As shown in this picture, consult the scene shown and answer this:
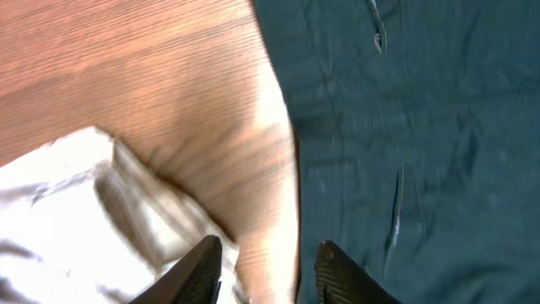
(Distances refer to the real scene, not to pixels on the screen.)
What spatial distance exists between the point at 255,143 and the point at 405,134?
15.6 centimetres

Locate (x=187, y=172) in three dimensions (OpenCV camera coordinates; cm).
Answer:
(-8.7, 2.1, 28.4)

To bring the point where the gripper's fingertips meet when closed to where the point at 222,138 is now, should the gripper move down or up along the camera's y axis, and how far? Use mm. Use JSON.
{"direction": "up", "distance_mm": 49}

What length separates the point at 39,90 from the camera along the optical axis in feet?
0.861

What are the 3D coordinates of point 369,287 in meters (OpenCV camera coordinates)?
(0.022, 0.030, 0.061)

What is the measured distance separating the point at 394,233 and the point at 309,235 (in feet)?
0.316

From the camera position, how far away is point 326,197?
29.5 cm

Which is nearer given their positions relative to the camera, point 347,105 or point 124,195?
point 124,195

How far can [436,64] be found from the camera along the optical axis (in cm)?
27.0

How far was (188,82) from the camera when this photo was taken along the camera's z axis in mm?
266

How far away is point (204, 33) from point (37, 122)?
0.617 feet

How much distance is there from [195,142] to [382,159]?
195mm

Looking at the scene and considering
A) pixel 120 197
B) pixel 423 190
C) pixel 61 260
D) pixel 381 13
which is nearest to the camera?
pixel 61 260

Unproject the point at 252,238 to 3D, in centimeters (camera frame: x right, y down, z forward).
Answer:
(-2.1, 9.4, 30.2)

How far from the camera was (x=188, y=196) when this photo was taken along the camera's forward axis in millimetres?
289

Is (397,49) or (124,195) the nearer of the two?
(124,195)

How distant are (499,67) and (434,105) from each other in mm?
72

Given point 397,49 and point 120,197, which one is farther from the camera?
point 397,49

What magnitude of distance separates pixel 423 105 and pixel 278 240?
8.23 inches

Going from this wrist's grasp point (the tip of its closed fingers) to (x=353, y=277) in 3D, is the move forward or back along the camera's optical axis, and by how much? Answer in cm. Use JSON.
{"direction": "back", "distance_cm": 3.0}

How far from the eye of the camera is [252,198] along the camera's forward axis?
29.2 cm

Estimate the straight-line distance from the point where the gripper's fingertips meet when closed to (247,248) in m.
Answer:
0.223

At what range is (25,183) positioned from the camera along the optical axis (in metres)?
0.198

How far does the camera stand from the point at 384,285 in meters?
0.320

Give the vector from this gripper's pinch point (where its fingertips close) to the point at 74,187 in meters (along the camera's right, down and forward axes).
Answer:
(-0.130, -0.010, 0.085)

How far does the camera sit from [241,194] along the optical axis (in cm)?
29.1

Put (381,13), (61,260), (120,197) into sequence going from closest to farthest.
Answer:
(61,260) < (120,197) < (381,13)
